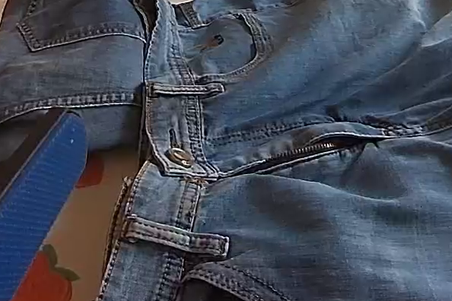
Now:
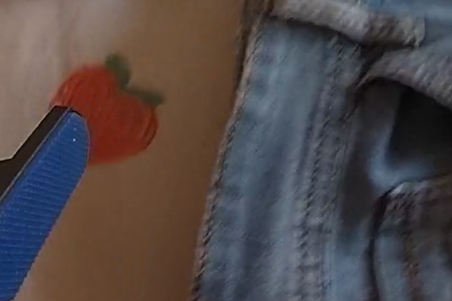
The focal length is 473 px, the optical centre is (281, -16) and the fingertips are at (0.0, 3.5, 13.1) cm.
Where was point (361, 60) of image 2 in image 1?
[184, 266]
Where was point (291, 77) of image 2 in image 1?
[136, 276]
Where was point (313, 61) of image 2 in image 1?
[151, 266]
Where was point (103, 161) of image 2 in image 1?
out of view
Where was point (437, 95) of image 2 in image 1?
[231, 292]
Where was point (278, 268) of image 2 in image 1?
out of view
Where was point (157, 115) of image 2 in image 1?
[72, 287]
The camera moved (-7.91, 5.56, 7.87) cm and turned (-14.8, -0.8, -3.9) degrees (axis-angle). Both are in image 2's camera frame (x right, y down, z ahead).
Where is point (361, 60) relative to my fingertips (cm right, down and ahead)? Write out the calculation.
In image 1: (184, 266)
Lens distortion: too large to triangulate
Depth by eye ≈ 15.2 cm
Right of the camera = (x − centre x) × depth / focal length = (361 − 281) × 15.2 / 473 = 2.6 cm
Down from the camera = (y − centre y) × depth / focal length = (60 − (-16)) × 15.2 / 473 = 2.4 cm
Offset = (right, down, depth) − fingertips = (2.6, 2.4, 15.2) − (0.0, 3.5, 13.1) = (2.6, -1.1, 2.1) cm
If I closed now, would that point be between the fingertips? no
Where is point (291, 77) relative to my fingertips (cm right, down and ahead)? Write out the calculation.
In image 1: (136, 276)
Lens distortion: too large to triangulate
Depth by eye ≈ 14.3 cm
Right of the camera = (x − centre x) × depth / focal length = (291 − 281) × 14.3 / 473 = 0.3 cm
Down from the camera = (y − centre y) × depth / focal length = (77 − (-16)) × 14.3 / 473 = 2.8 cm
Offset = (right, down, depth) − fingertips = (0.3, 2.8, 14.3) − (0.0, 3.5, 13.1) = (0.3, -0.7, 1.2) cm
If I closed now, would that point be between the fingertips? maybe
